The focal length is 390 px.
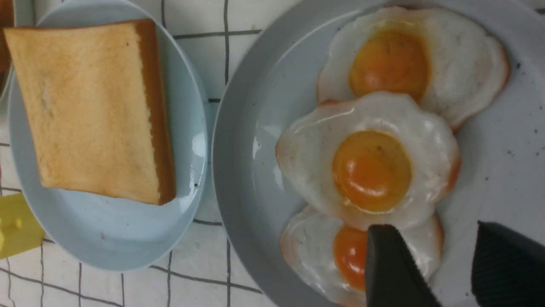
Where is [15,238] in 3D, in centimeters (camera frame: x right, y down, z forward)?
(-21.3, 6.2, 31.1)

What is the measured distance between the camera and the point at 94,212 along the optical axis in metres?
0.302

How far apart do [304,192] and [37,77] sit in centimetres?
20.6

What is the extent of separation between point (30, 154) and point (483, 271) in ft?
1.084

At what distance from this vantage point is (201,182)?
242 mm

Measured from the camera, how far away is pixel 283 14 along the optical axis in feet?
0.658

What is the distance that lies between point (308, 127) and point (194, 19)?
11.0 centimetres

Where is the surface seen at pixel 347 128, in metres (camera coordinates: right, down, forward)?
(0.033, -0.016, 0.192)

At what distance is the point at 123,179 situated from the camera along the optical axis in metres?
0.262

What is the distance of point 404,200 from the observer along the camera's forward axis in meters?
0.186

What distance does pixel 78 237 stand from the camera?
0.988 ft

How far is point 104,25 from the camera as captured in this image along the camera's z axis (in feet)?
0.771

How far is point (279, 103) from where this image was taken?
0.222 metres

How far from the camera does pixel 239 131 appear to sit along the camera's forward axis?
23.1cm

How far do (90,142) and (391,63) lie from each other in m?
0.204

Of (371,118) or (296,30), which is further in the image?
(296,30)

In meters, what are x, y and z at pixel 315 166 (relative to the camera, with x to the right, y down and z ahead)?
(0.018, 0.003, 0.200)

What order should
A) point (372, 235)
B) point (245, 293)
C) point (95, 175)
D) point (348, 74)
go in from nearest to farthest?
point (372, 235), point (348, 74), point (245, 293), point (95, 175)

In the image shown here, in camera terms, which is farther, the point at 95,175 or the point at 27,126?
the point at 27,126

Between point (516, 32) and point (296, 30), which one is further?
point (296, 30)

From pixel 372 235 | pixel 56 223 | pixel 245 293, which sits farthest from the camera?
pixel 56 223

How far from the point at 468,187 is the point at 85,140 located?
0.240 m

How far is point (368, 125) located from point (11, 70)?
0.273 meters
